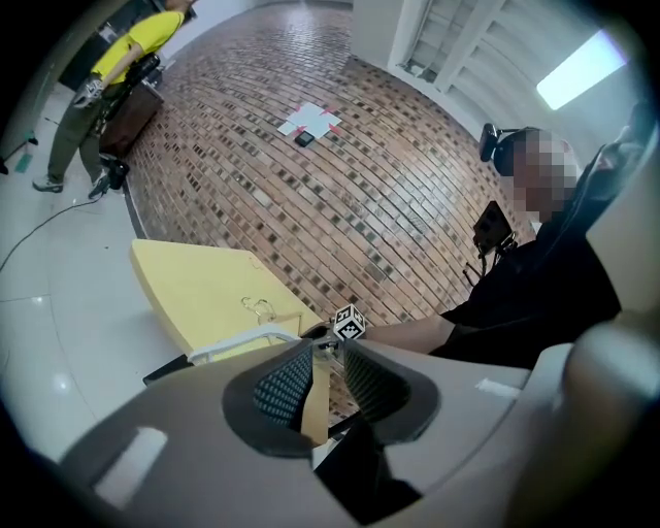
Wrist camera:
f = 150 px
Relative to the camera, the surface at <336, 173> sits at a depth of 78.4 centimetres.
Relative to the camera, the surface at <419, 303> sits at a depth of 79.1 centimetres.
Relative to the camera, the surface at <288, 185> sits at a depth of 79.3 centimetres.
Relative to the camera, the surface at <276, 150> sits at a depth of 78.9 centimetres.
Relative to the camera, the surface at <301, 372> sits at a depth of 8.9 centimetres.
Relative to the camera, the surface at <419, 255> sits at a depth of 78.4 centimetres.
